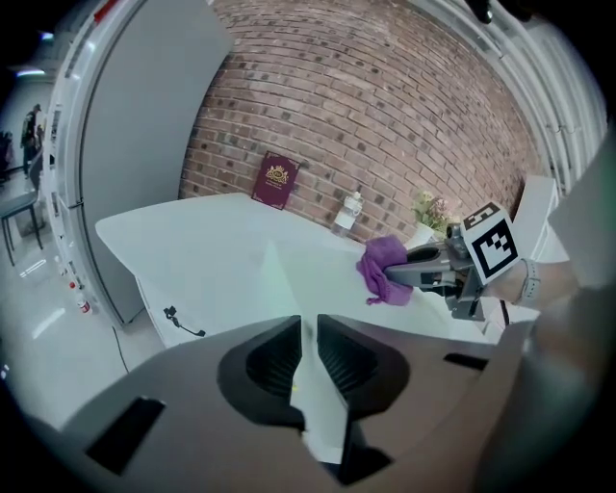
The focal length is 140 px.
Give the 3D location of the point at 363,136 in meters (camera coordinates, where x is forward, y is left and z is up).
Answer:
(0.537, -0.247, 0.482)

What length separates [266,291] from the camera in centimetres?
20.3

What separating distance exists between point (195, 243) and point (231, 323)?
0.166m

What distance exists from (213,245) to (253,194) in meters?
0.446

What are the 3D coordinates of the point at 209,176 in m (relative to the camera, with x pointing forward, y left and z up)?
(0.636, 0.515, 0.355)

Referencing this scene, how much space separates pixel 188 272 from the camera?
164mm

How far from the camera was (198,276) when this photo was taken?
16.7 cm

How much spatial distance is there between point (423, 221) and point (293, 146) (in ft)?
1.954

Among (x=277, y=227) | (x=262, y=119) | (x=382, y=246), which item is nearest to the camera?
(x=382, y=246)

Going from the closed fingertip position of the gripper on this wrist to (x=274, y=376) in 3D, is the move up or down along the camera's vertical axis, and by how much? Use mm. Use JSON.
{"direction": "down", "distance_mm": 21}

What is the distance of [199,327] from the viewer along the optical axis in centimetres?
11.5

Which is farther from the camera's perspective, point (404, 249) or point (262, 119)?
point (262, 119)

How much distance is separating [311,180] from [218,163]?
47.9cm

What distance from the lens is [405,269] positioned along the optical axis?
0.612 feet

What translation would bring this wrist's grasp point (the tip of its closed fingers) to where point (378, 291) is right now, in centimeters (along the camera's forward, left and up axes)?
(8.8, -9.7, -1.6)

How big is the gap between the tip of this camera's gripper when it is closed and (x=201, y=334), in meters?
0.121

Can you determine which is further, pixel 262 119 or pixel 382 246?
pixel 262 119

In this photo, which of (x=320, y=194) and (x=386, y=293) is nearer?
(x=386, y=293)

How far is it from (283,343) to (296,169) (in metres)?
0.622

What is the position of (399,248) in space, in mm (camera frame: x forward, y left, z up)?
(214, -150, -7)

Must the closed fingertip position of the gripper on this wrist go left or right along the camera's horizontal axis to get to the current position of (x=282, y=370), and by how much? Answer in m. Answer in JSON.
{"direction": "left", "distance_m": 0.023}

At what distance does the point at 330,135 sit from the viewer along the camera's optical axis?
547 mm

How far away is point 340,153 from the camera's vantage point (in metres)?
0.576

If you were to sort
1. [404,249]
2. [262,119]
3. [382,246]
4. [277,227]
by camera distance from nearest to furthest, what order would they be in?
[404,249], [382,246], [277,227], [262,119]

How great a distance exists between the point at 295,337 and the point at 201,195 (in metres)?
0.886

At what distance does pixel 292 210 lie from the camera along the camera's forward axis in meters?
0.687

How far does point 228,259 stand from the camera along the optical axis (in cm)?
22.4
